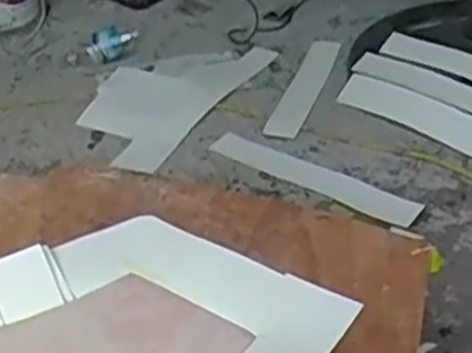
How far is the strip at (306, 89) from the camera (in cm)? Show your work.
Opposite edges: (332, 41), (276, 137)
True span ≈ 20.8 cm
Apparent span = √((332 - 276)² + (137 - 41)²) = 111 px
Focal length ≈ 780 px
Distance from the camera = focal length × true span / apparent span = 780 × 20.8 / 111 = 146.2 cm
